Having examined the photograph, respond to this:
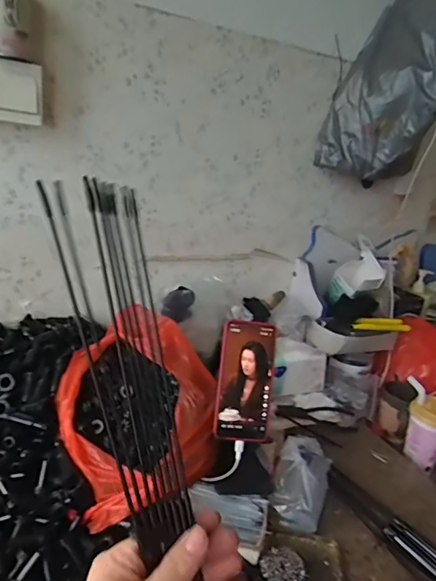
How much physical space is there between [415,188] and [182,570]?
1.096 meters

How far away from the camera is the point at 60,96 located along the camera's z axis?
71.4 centimetres

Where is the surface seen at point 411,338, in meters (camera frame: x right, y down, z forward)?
(0.437, 0.107, 0.954)

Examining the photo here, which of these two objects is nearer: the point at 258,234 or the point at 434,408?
the point at 434,408

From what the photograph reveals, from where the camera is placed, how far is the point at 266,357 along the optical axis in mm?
612

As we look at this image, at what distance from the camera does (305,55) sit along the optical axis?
875mm

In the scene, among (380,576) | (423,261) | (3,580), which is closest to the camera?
(3,580)

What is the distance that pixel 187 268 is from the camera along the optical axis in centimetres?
92.9

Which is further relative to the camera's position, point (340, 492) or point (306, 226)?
point (306, 226)

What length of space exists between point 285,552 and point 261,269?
2.017 feet

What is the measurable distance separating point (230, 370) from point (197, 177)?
0.449 m

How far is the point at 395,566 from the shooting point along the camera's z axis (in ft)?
1.762

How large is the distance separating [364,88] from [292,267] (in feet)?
1.341

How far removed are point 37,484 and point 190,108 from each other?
26.23 inches

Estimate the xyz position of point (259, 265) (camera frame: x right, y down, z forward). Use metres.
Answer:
(0.099, -0.058, 1.007)

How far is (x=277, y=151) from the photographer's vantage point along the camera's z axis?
0.928 metres

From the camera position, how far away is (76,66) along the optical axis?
71.5cm

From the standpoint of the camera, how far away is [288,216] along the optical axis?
39.29 inches

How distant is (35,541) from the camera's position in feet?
1.545

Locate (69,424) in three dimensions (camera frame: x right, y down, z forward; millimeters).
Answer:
(-195, 178, 571)

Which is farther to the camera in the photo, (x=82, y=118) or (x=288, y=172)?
(x=288, y=172)

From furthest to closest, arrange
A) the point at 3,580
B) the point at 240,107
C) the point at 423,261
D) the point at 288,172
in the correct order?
1. the point at 423,261
2. the point at 288,172
3. the point at 240,107
4. the point at 3,580

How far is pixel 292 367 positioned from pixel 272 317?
13.7 cm
